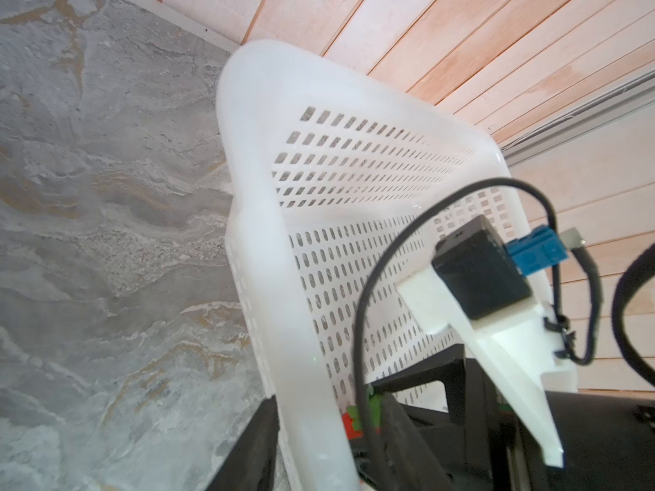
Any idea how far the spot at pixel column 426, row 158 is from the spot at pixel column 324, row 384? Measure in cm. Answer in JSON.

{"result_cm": 22.7}

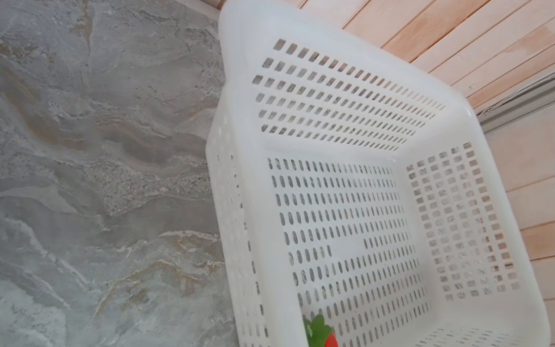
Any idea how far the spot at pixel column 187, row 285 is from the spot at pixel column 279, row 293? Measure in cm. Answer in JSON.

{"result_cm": 9.2}

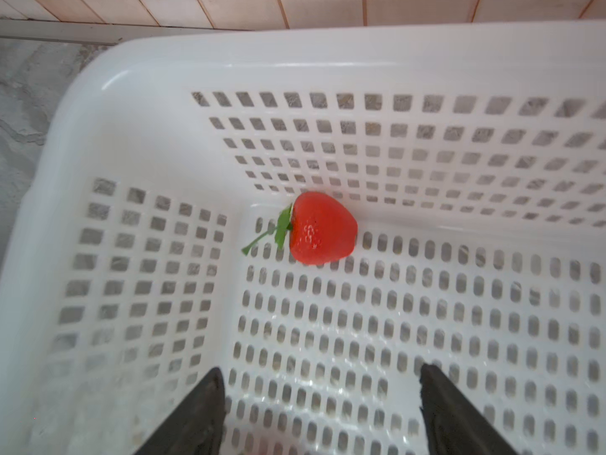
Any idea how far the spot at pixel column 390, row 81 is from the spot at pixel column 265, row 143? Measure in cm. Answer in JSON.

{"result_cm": 6.8}

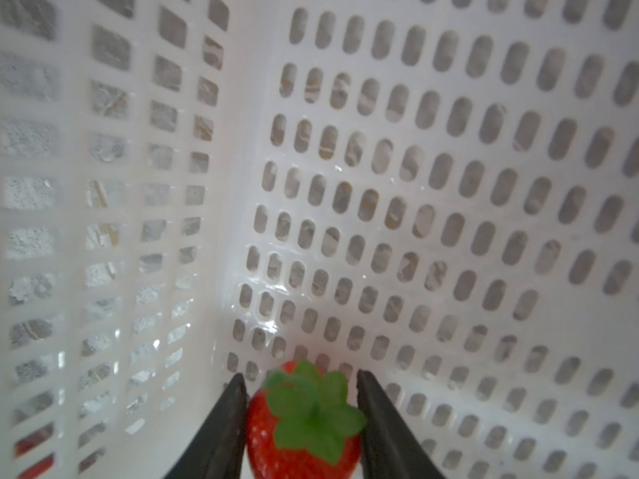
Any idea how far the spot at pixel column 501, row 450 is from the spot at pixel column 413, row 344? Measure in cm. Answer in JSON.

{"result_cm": 5.2}

